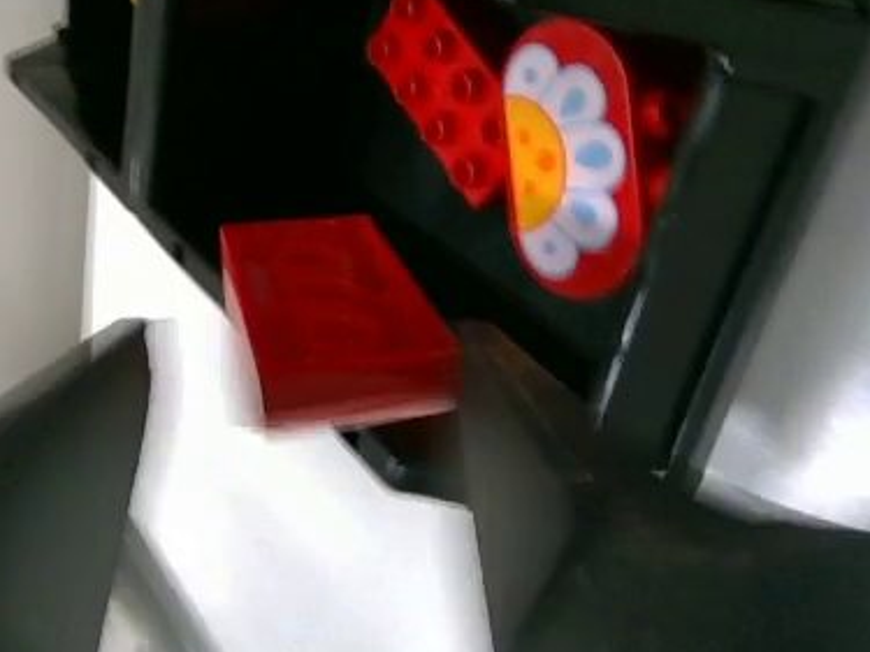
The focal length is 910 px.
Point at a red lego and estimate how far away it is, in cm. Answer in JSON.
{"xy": [349, 342], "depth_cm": 15.1}
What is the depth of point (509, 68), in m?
0.22
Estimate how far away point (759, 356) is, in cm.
21.1
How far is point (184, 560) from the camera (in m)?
0.52
